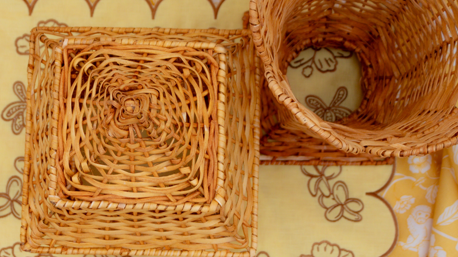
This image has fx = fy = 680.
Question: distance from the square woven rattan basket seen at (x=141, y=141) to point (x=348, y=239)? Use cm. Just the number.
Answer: 27.6

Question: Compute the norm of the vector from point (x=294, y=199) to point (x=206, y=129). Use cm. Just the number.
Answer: 19.6

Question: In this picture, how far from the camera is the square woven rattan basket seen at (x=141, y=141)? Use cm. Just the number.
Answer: 58.6

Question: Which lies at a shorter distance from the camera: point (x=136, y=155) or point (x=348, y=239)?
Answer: point (x=136, y=155)

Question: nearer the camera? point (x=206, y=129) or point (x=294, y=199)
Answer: point (x=206, y=129)

